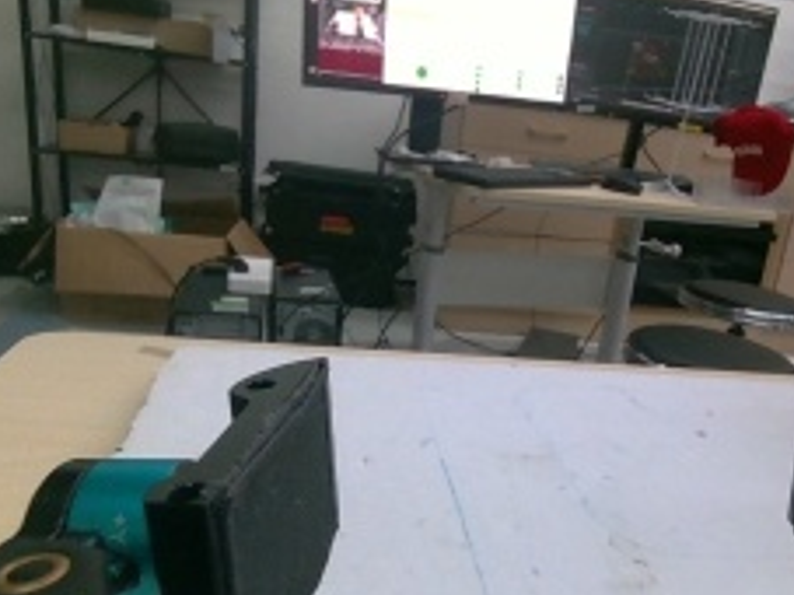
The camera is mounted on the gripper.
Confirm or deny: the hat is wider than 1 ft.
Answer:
No
